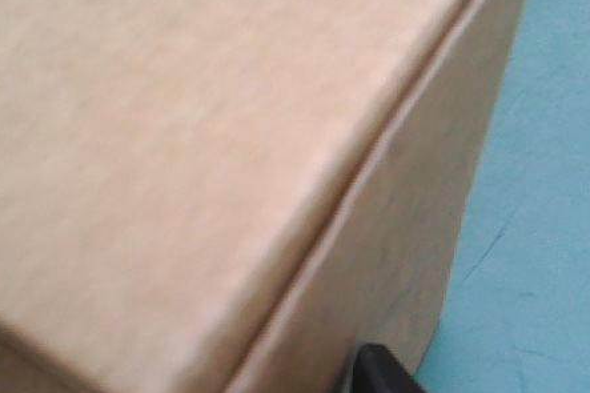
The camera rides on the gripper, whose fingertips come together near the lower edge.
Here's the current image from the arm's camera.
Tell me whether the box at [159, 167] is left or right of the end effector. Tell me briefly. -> Pretty sure it's left.
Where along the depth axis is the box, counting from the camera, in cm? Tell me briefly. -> 8.1 cm or so.
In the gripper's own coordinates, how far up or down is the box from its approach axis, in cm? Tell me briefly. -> Moving 5.0 cm up aligns it.
